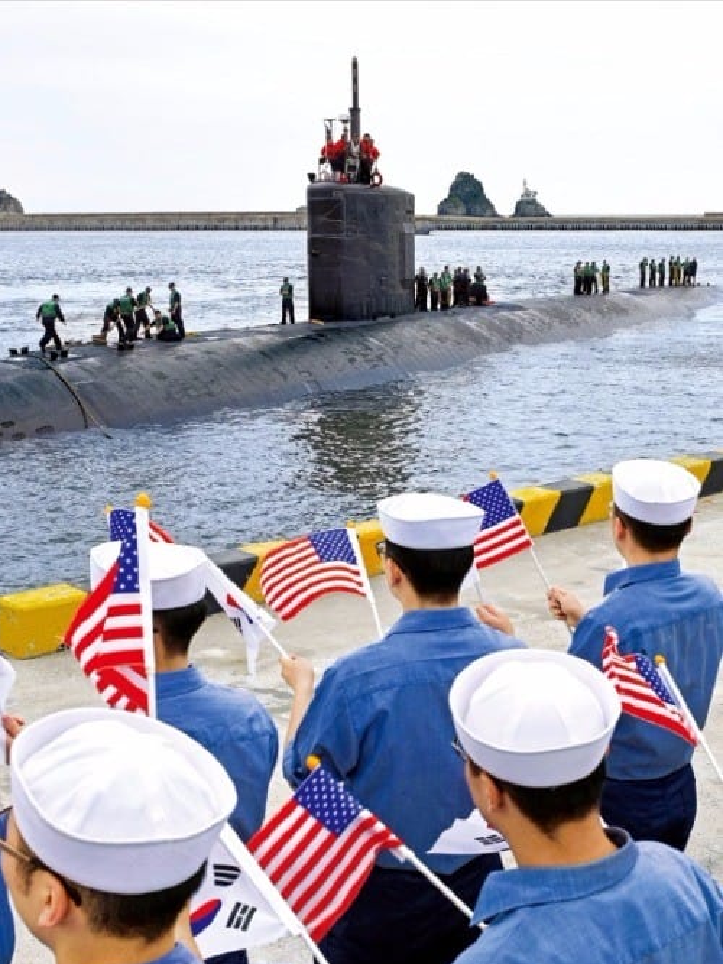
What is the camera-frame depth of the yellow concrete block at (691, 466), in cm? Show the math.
Edges: (670, 459), (704, 484)
True size across the line of sight ≈ 41.5 cm
Size in the image = √((704 - 670)² + (484 - 459)²) = 42 px
Focal length ≈ 1280 px
Depth = focal length · true size / size in the image = 1280 · 41.5 / 42 = 1264.8 cm
